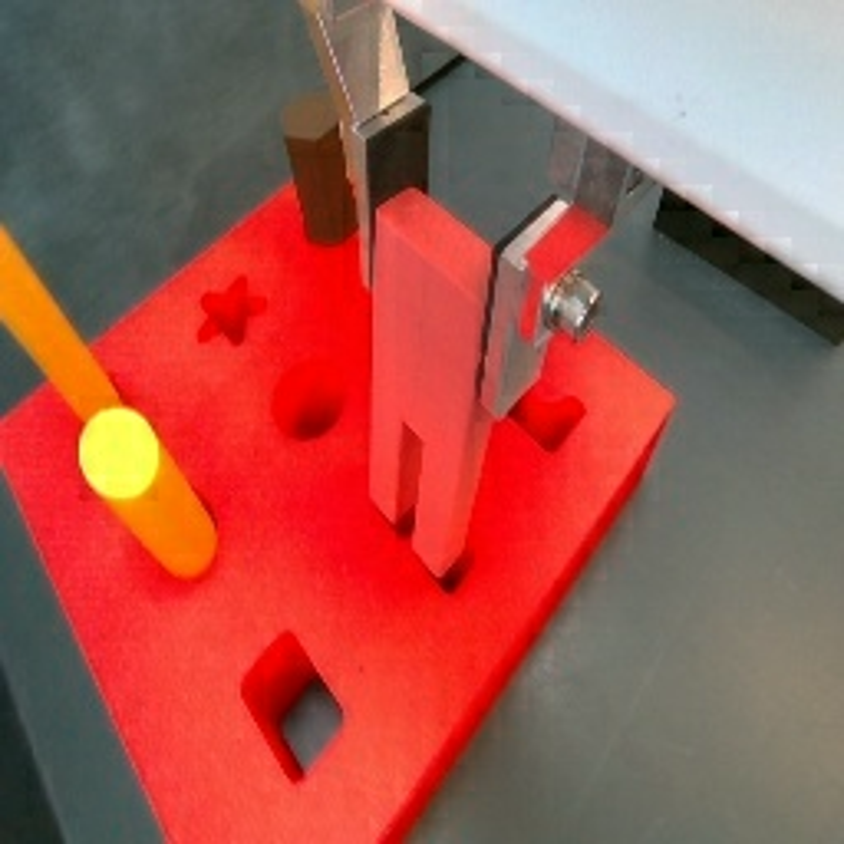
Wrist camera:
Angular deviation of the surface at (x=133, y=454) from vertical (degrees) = 88
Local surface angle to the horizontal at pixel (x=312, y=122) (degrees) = 3
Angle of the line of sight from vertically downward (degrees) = 35
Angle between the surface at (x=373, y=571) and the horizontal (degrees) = 2
